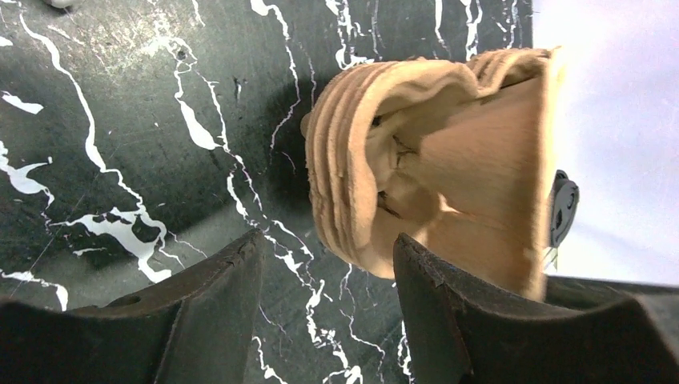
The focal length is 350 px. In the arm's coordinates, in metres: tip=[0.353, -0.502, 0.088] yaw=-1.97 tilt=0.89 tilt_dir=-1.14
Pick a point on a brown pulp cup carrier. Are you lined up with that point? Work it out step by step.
Brown pulp cup carrier: pixel (380, 138)
Spot straight below the gripper: (256, 203)
Error right in the image ≈ 0.068 m
Error up in the image ≈ 0.034 m
Image right, in the arm's axes = (cos(yaw), sin(yaw)) = (cos(-1.97), sin(-1.97)) = (-0.389, -0.921)
Image up, in the arm's axes = (-sin(yaw), cos(yaw)) = (0.921, -0.389)
Move = error right · image right + error up · image up = 0.068 · (-0.389, -0.921) + 0.034 · (0.921, -0.389) = (0.005, -0.076) m
Goal = tip + move = (0.353, -0.502) + (0.005, -0.076) = (0.358, -0.578) m
Distance to move = √(0.005² + (-0.076)²) = 0.076 m
Lined up (within 0.02 m)? 0.076 ≥ 0.02, so no
